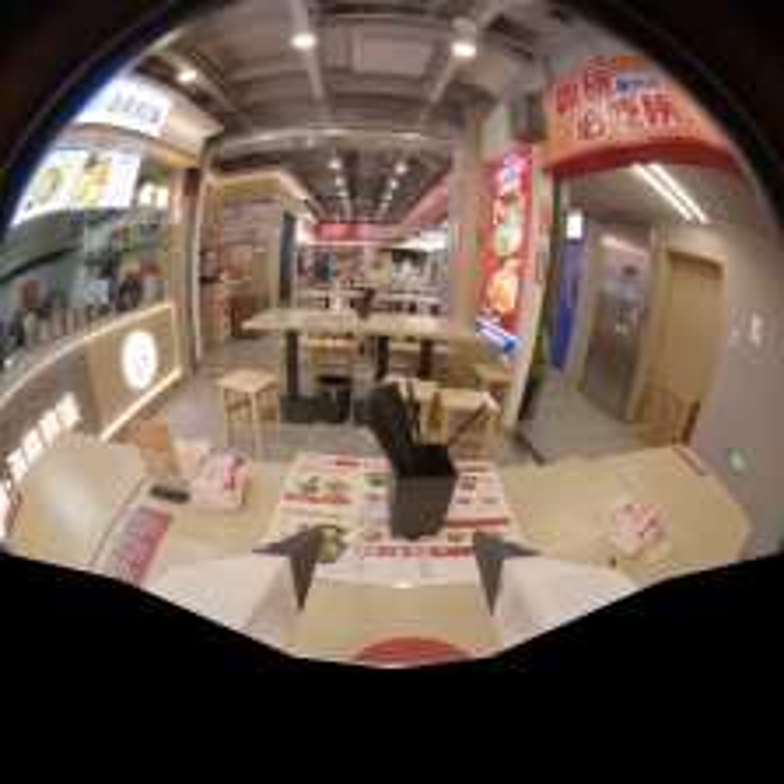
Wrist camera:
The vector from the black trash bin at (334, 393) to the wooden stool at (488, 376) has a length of 1.095 meters.
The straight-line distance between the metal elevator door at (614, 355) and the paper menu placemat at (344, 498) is 3.545 meters.
